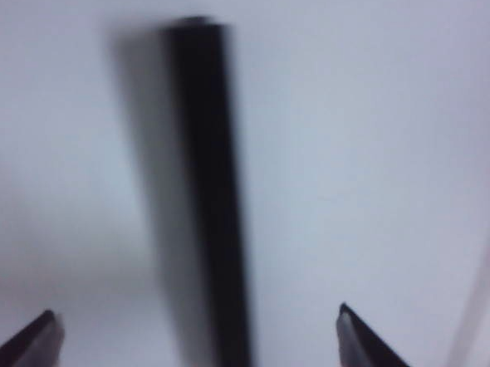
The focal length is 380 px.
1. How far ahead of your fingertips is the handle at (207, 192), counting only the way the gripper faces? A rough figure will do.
around 2 cm
